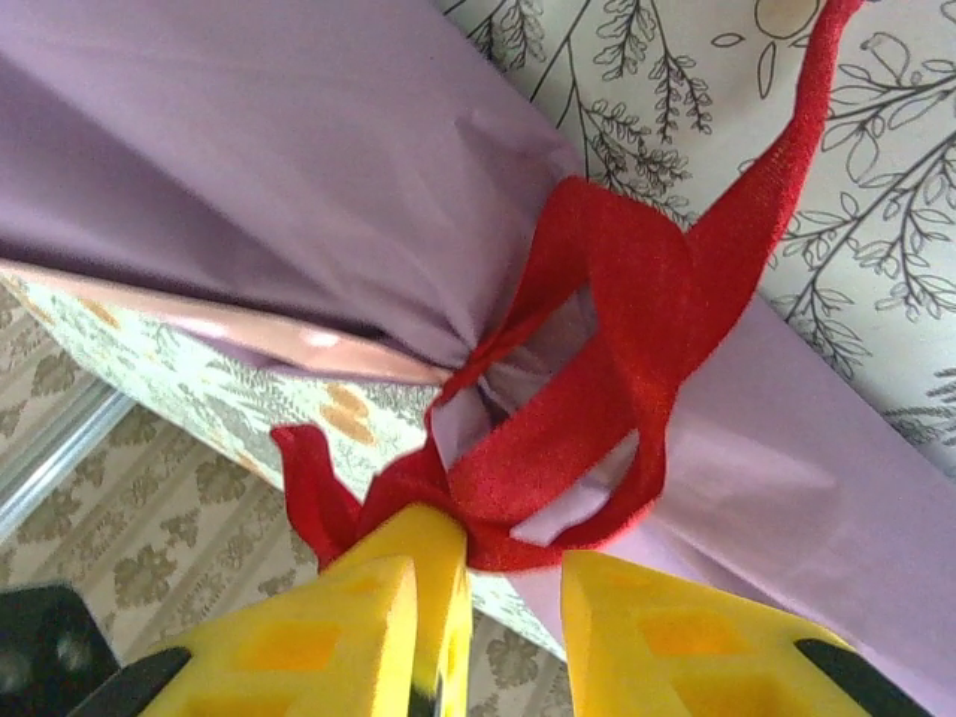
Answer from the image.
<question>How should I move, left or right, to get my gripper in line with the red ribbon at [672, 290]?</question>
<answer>Right.</answer>
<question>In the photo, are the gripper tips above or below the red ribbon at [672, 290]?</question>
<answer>Below.</answer>
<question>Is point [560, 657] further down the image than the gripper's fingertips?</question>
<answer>Yes.</answer>
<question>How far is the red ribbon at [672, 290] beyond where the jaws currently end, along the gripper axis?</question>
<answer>1.0 inches.</answer>
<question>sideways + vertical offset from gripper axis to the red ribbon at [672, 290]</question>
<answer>Right 1.3 inches, up 1.6 inches.</answer>
